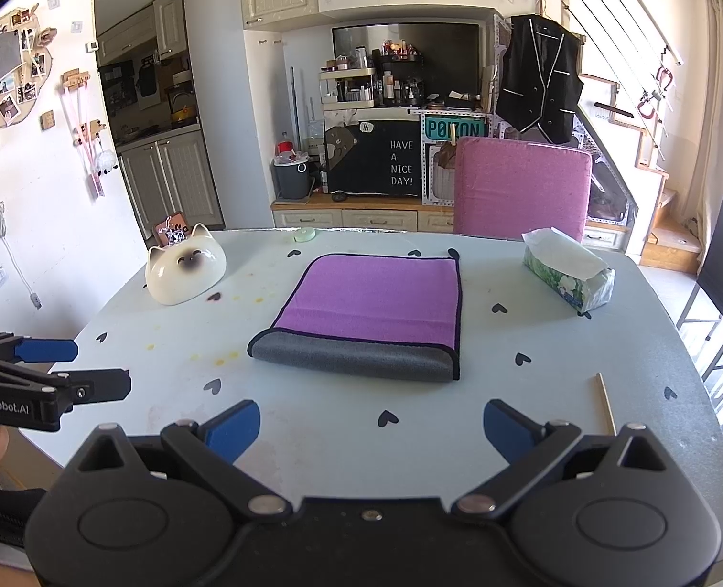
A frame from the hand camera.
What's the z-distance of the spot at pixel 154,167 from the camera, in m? 2.350m.
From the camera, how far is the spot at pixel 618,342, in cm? The camera is 47.0cm from the spot at pixel 618,342.
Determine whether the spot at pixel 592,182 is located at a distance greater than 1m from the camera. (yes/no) Yes
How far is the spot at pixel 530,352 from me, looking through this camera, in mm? I'd estimate 480mm.
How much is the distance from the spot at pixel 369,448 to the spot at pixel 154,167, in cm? Estimated: 283.6cm.
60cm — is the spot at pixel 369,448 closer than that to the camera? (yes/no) Yes
